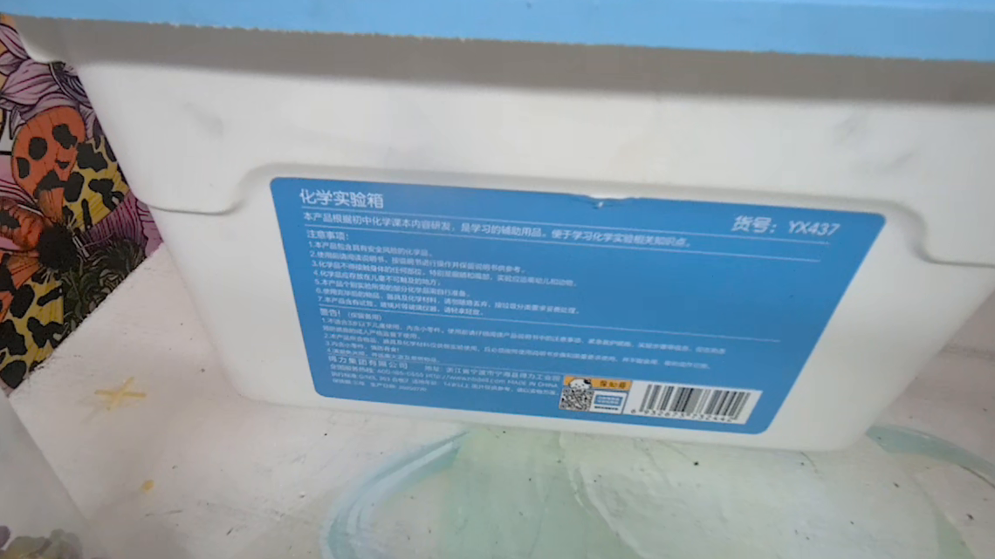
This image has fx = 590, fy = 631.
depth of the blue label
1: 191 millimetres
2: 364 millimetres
1: 191 millimetres
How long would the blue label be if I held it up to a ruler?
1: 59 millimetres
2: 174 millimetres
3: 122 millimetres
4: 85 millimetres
2: 174 millimetres
